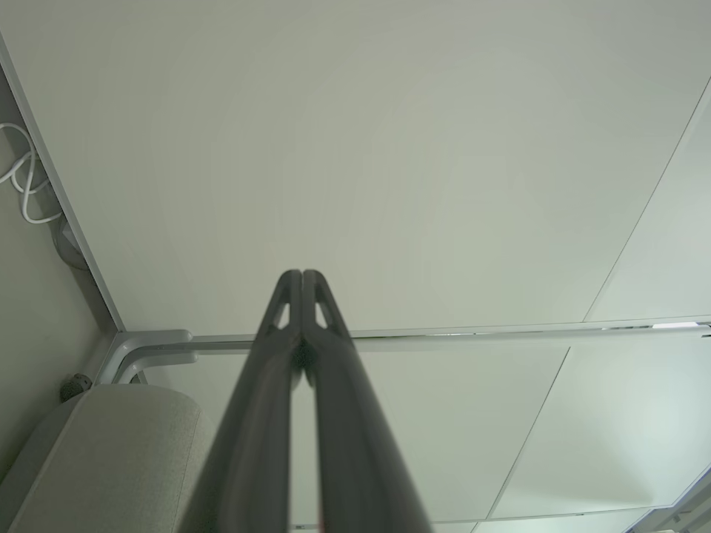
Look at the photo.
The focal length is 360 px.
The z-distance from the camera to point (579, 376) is 1092mm.
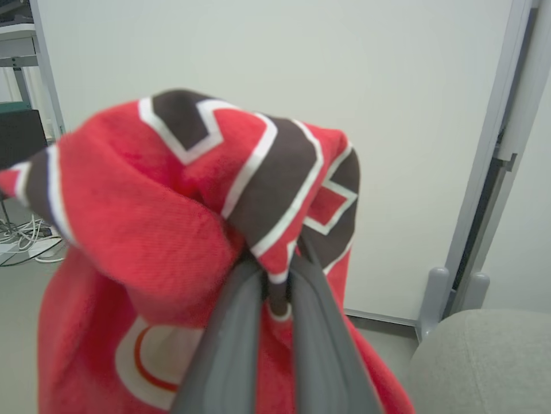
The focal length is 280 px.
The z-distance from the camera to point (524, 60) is 443mm.
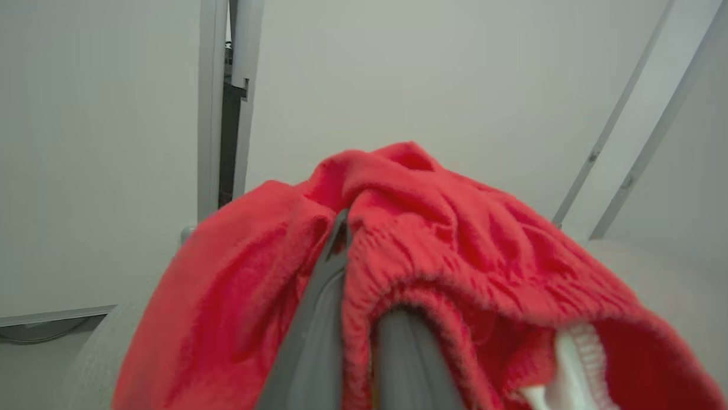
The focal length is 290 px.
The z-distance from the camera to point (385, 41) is 494mm.
